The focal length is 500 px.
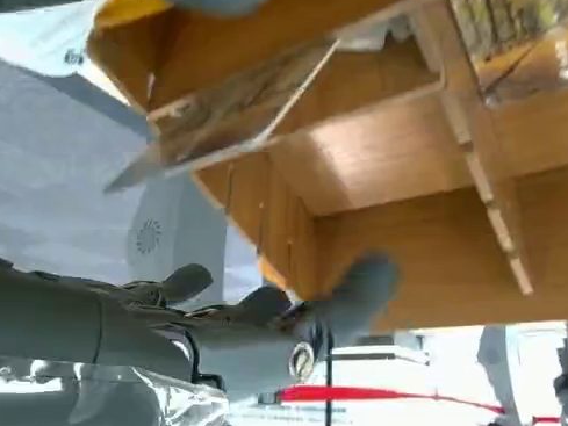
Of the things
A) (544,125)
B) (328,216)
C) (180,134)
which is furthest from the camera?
(328,216)

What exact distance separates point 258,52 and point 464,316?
13.3 cm

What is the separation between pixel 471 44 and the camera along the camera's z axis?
17.6cm

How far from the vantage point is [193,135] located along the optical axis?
130mm

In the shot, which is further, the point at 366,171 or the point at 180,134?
the point at 366,171

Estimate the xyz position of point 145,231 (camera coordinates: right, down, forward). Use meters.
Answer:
(-0.368, 0.049, 1.313)

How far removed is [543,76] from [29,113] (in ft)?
5.94

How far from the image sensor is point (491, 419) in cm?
310.4

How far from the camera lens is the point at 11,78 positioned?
1494 mm

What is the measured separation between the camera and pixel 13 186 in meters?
2.21

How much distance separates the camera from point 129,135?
179.9cm

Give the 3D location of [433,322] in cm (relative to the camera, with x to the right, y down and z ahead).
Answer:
(6.1, 4.5, 21.4)

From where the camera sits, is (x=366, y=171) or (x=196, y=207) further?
(x=196, y=207)

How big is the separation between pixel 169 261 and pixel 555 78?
1127mm

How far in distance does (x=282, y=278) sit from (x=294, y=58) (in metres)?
0.12

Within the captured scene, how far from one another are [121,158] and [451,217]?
189.5 centimetres

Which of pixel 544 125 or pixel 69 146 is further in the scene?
pixel 69 146

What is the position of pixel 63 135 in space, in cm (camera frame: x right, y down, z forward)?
(-82.1, -28.9, 180.1)

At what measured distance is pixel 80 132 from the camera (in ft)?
5.87

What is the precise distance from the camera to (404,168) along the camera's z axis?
227mm

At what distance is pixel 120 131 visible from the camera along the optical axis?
5.828 ft

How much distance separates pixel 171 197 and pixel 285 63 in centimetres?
119.1

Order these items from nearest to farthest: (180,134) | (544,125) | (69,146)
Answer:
(180,134) → (544,125) → (69,146)
